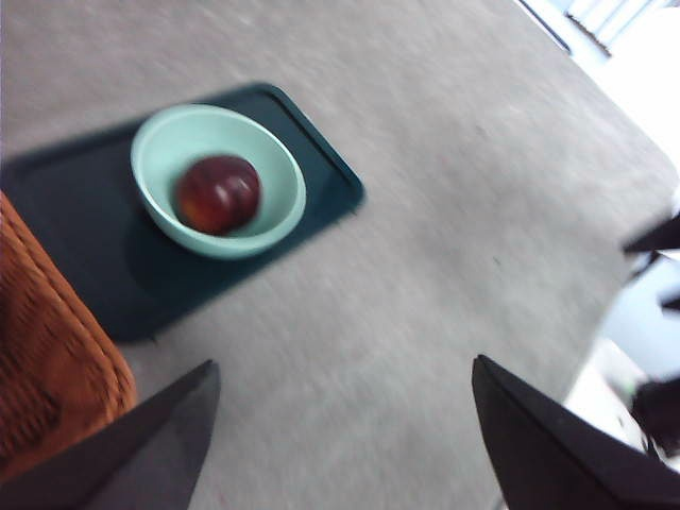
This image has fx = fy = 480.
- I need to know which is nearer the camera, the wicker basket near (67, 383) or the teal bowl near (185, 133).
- The wicker basket
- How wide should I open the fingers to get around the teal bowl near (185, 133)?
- 12.7 cm
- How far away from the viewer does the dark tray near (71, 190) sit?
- 36.0 cm
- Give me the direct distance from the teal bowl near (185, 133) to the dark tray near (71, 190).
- 9.3 cm
